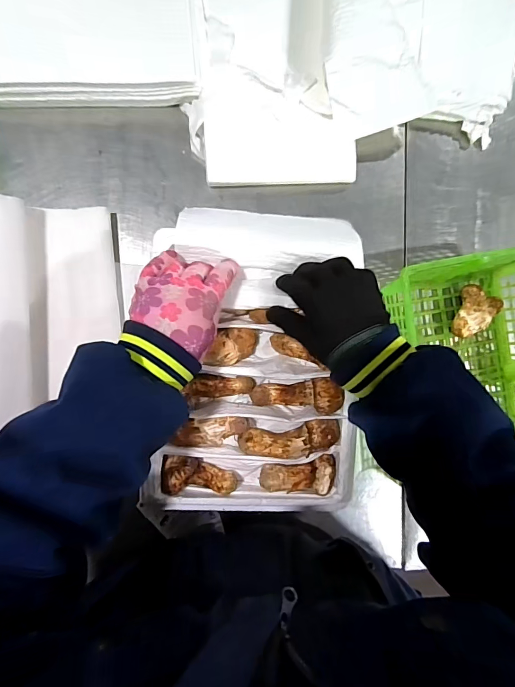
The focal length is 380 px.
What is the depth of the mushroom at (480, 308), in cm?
55.0
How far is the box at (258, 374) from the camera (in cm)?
41.8
